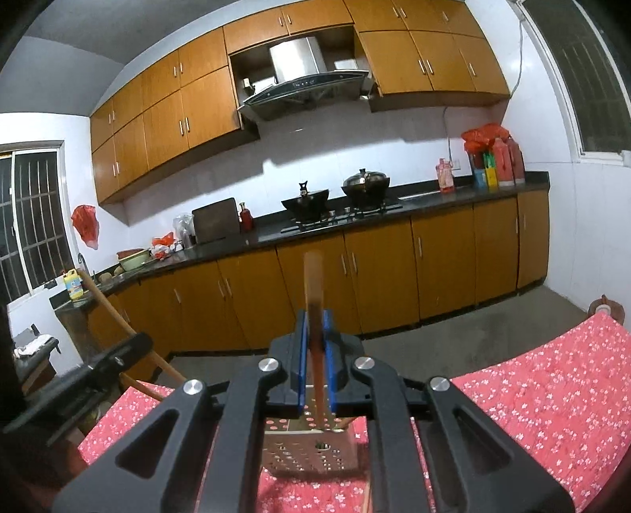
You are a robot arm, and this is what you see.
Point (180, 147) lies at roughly 1.401 m from the camera.
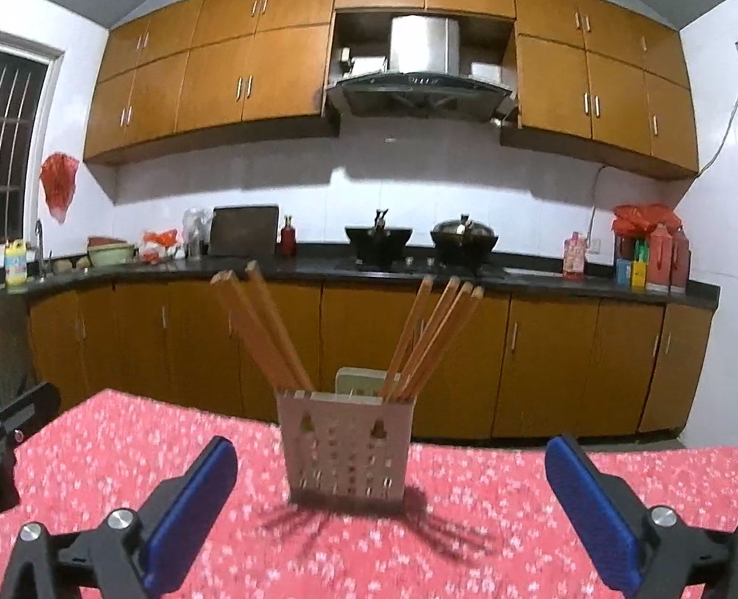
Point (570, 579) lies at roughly 0.237 m from the camera.
